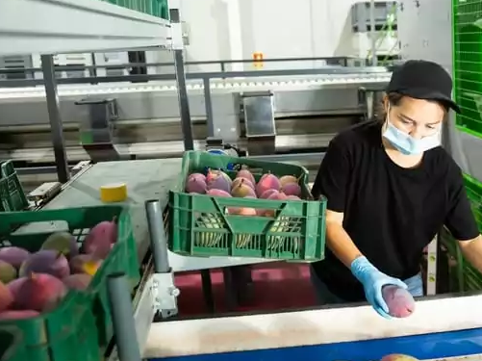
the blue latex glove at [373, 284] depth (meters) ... 2.4
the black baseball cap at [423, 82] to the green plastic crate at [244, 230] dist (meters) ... 0.6
